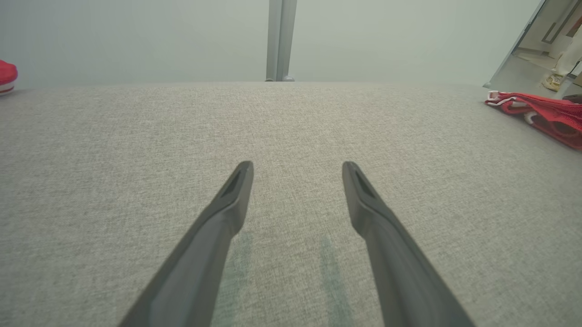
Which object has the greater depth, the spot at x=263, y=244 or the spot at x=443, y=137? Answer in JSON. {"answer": "spot at x=443, y=137"}
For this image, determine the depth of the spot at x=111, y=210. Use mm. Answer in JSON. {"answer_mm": 130}
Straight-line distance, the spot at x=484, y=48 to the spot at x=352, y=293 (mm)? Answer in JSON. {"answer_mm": 1149}
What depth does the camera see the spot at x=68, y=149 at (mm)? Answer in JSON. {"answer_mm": 165}
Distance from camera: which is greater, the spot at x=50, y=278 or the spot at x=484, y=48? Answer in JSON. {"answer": "spot at x=484, y=48"}
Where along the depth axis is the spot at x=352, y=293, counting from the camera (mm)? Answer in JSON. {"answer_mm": 115}
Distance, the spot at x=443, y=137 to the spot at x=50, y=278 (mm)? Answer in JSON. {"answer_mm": 331}
